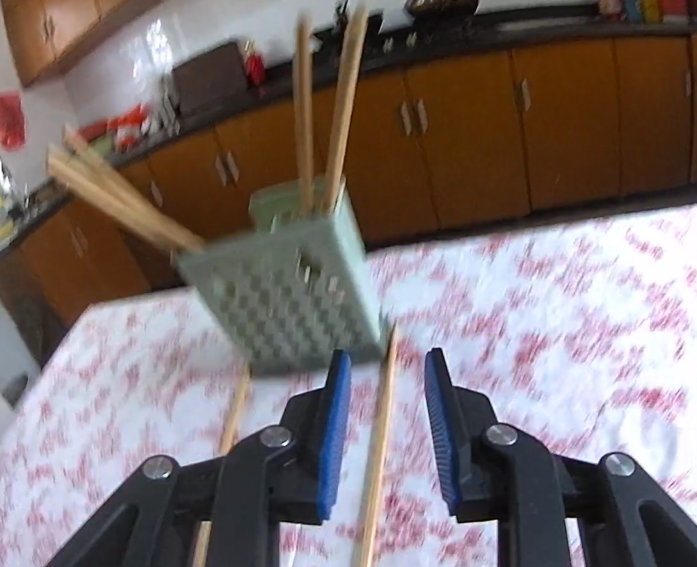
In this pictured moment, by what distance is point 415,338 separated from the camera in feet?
1.093

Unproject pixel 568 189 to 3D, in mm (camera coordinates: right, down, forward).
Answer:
(871, -369, 1359)

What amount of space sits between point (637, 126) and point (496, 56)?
63.6 cm

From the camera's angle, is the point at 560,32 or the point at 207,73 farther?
the point at 207,73

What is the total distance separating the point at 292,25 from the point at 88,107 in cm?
150.1

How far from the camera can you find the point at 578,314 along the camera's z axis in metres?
0.289

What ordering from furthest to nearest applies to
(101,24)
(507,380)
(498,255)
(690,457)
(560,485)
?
(101,24), (498,255), (507,380), (690,457), (560,485)

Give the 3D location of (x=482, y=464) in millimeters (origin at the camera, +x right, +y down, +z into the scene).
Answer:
(27, 38, 73)

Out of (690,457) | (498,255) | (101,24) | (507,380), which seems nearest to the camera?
(690,457)

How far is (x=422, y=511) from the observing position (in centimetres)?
21.0

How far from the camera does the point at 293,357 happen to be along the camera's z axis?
33.0 centimetres

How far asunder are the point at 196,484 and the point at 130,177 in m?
1.874

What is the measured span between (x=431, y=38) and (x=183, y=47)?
134.4 centimetres

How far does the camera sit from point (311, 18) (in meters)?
1.577

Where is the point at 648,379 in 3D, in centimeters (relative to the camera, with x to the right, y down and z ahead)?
(21.2, 7.3, 21.6)

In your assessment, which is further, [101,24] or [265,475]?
[101,24]

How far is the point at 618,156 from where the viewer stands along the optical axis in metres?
1.222

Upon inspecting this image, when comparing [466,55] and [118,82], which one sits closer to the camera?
[466,55]

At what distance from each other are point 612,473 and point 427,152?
142.5 cm

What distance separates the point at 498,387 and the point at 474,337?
0.056 m

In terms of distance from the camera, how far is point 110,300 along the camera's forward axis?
1.671m

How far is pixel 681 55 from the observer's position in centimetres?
89.2

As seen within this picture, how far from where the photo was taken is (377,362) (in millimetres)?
323
